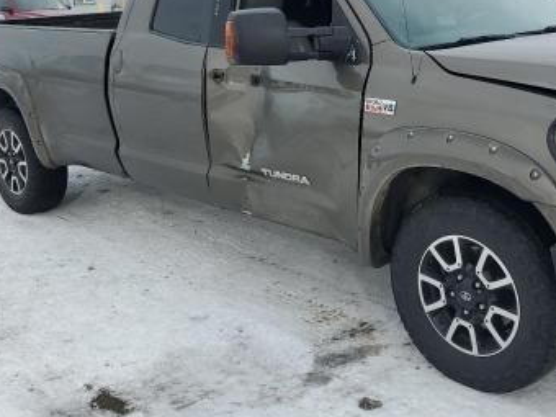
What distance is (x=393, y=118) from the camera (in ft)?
11.7

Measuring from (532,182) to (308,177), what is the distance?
1.30 m

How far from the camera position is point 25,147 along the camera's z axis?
20.5 ft

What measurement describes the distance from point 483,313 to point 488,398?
0.38m

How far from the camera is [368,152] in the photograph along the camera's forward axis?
3.68 m

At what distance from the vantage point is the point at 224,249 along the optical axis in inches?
216

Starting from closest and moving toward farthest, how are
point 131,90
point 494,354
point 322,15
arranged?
point 494,354 → point 322,15 → point 131,90

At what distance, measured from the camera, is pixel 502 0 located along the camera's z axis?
4199 mm

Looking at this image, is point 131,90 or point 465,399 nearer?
point 465,399

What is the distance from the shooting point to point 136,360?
4.04m

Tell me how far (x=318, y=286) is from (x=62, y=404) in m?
1.61

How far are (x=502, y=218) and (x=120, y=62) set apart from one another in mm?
2790

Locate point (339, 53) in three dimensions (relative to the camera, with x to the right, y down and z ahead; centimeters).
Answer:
(28, -70, 374)

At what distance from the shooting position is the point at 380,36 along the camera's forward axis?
369 centimetres

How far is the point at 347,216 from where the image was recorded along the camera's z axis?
3.91 m

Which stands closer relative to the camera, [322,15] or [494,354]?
[494,354]

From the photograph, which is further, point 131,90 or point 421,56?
point 131,90

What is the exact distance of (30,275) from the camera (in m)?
5.25

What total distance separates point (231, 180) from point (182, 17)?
3.37ft

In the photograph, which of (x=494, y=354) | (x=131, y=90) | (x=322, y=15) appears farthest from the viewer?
(x=131, y=90)

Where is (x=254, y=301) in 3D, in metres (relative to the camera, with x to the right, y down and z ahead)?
(-0.12, 0.51, 4.64)

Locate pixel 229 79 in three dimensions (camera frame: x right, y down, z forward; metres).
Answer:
(-0.25, -0.68, 4.38)

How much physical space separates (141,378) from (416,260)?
4.38 feet
